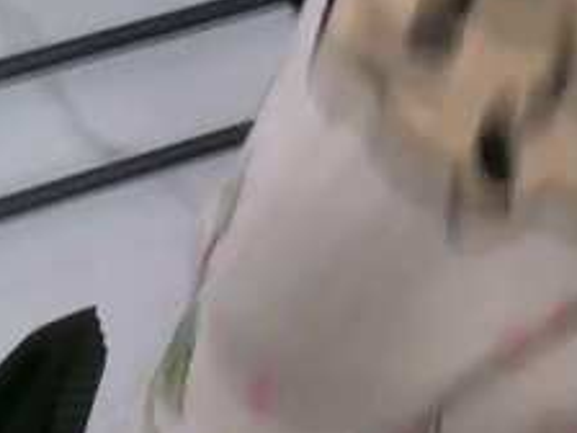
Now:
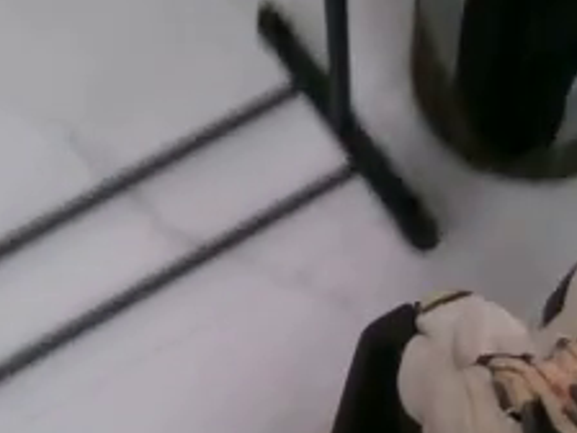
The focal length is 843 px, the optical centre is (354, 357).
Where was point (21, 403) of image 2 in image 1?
out of view
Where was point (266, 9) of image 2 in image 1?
out of view
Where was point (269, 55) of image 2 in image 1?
out of view
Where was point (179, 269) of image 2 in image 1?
[83, 183]
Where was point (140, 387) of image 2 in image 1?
out of view
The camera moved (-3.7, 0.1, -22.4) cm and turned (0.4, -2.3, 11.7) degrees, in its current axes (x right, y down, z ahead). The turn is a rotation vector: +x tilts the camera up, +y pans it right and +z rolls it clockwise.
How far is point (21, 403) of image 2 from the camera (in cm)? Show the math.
Same point in image 1: out of view, so can't triangulate
Estimated depth ≈ 96.0 cm
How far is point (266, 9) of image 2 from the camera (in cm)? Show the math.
Same point in image 1: out of view, so can't triangulate
Estimated depth ≈ 109.9 cm
